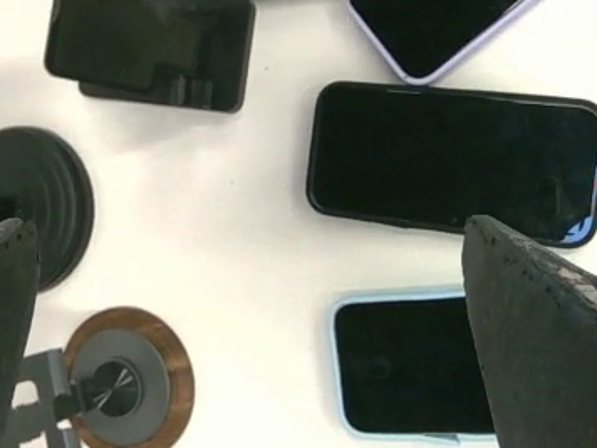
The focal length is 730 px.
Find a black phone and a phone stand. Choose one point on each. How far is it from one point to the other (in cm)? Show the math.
Black phone: pixel (411, 393), depth ~ 37.7 cm
Phone stand: pixel (145, 52), depth ~ 39.1 cm
Gap in the image plane ~ 22.8 cm
Depth gap = 39.1 - 37.7 = 1.4 cm
Distance = sqrt(gap in the image plane**2 + depth gap**2) = sqrt(22.8**2 + 1.4**2) = 22.8 cm
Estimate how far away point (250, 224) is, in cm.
42.9
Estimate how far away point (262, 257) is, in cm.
42.5
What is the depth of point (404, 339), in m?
0.38
